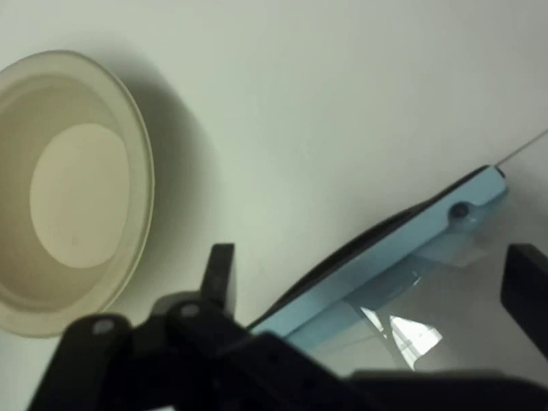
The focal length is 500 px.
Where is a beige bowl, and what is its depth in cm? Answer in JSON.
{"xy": [49, 190], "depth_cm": 32.0}
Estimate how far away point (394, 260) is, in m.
0.185
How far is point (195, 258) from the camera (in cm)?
27.4
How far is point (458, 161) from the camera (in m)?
0.220
